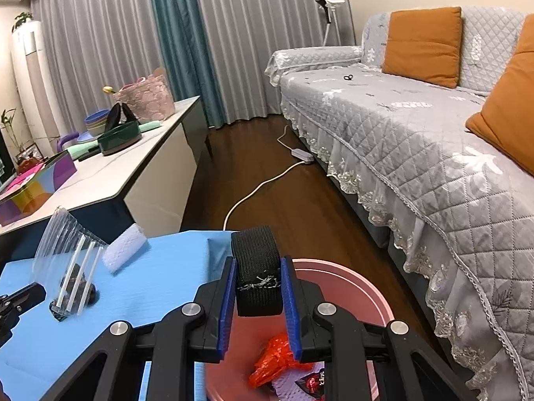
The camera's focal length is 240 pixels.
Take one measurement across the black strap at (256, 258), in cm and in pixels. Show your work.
True size ≈ 4.9 cm
Opposite edges: (254, 227), (261, 315)
Apparent size = √((261 - 254)² + (315 - 227)²) = 88 px
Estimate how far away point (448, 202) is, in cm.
27.7
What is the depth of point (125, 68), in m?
1.665
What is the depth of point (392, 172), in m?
0.439
